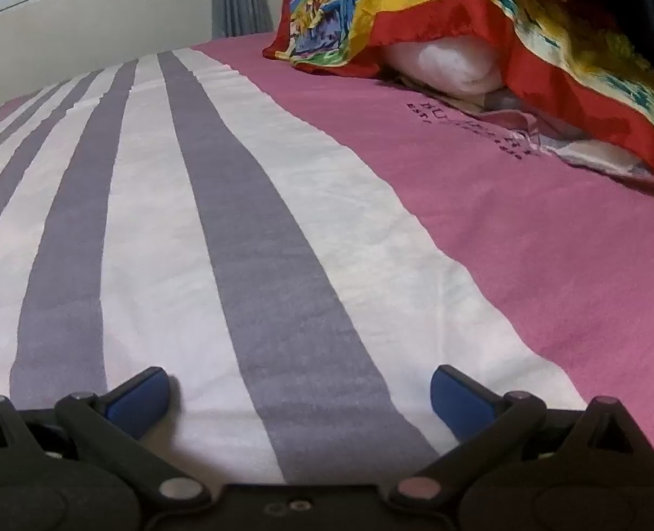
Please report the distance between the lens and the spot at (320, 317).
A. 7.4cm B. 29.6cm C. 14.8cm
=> C
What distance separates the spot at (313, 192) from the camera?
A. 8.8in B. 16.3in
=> A
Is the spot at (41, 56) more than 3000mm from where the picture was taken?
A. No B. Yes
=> A
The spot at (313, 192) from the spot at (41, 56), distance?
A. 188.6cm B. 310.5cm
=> A
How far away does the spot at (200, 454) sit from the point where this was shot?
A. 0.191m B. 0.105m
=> B
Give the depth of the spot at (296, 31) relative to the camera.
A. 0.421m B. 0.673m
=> B
